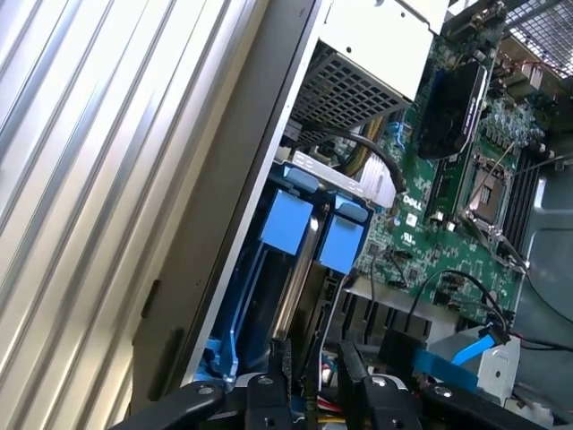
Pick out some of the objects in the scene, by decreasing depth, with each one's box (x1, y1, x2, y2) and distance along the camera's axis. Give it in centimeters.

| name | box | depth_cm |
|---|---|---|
| black cable | [512, 332, 573, 352] | 37.8 |
| green motherboard | [355, 83, 535, 311] | 37.5 |
| corrugated metal panel | [0, 0, 263, 430] | 28.5 |
| black cable | [304, 122, 406, 194] | 26.7 |
| blue cable connector | [452, 335, 495, 366] | 25.3 |

